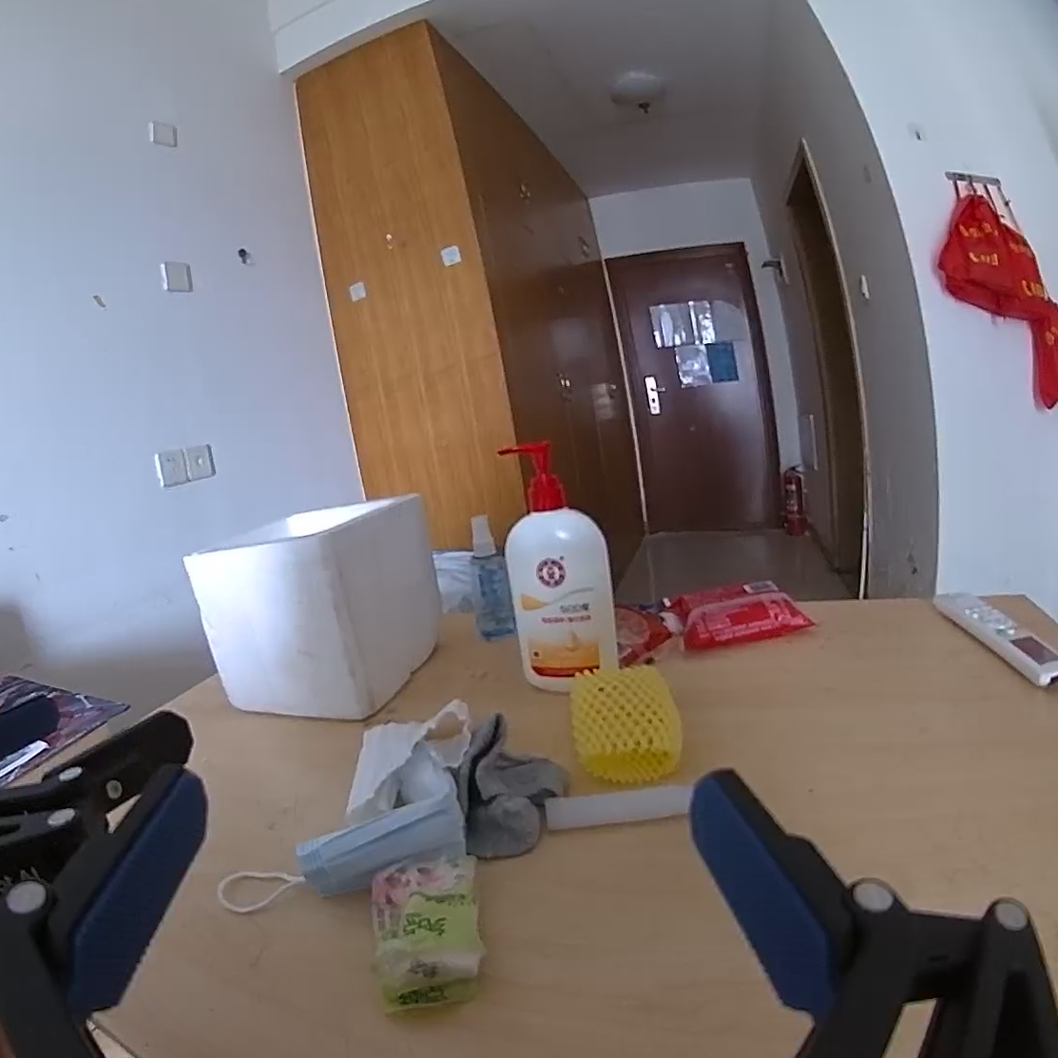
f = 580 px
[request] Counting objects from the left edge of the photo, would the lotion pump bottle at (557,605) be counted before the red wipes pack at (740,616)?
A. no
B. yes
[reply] B. yes
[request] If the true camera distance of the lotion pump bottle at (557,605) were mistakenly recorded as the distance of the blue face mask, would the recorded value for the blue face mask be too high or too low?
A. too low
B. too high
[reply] B. too high
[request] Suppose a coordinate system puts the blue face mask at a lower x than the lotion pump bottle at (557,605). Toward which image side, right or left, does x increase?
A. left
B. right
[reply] B. right
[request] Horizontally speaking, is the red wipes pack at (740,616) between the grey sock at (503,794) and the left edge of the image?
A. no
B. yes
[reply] A. no
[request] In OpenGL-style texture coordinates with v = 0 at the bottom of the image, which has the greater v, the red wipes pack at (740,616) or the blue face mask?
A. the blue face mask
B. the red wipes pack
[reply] B. the red wipes pack
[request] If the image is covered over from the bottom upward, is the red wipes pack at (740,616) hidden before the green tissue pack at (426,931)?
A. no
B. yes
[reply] A. no
